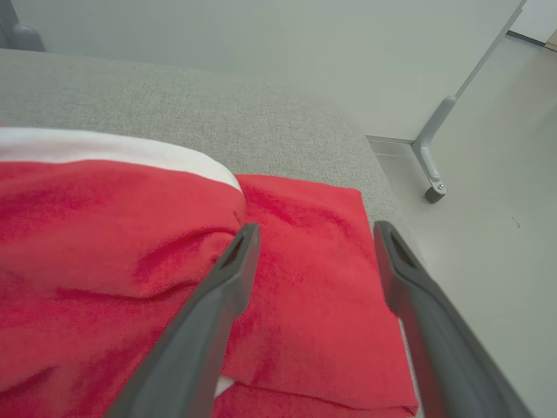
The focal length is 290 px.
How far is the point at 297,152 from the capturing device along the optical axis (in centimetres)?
27.5

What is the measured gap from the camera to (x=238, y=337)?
0.142 m

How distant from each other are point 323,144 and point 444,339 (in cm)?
25.6

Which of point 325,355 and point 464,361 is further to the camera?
point 325,355

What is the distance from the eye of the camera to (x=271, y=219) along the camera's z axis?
19.2 cm

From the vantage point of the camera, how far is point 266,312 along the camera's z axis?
0.490ft

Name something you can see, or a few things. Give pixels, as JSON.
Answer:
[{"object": "small wheel", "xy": [433, 194]}]

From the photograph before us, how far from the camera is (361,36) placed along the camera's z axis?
1.992 feet

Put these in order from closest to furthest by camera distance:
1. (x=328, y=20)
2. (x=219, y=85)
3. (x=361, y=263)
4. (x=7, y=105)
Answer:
(x=361, y=263), (x=7, y=105), (x=219, y=85), (x=328, y=20)

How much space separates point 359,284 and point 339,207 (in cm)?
6.0

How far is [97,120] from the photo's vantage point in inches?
9.42

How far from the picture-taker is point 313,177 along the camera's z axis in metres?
0.258

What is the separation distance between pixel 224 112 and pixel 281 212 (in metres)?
0.148

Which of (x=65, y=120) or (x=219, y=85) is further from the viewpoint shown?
(x=219, y=85)

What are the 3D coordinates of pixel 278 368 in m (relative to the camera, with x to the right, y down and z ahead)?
(0.000, 0.078, 0.142)

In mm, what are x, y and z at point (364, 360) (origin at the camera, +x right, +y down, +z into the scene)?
(47, 82, 152)

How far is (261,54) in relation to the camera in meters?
0.616

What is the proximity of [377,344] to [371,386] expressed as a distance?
0.073 feet
